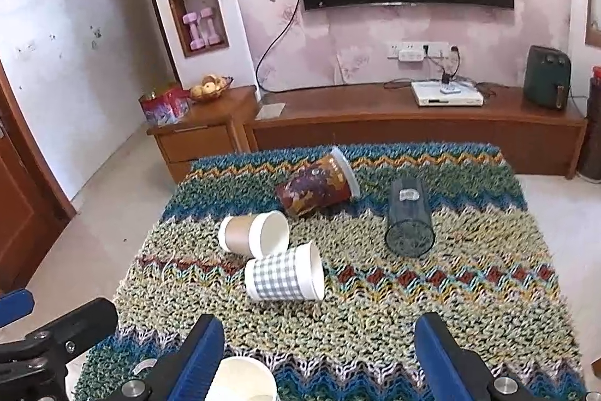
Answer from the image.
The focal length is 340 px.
### Taking image rows numbered from the top, is the row of the white cup at (292, 274) minus the row of the brown-sleeved paper cup at (326, 183) negative or positive?
positive

### Turn the image upside down: which of the white cup at (292, 274) or the brown-sleeved paper cup at (326, 183) would now appear lower?
the brown-sleeved paper cup

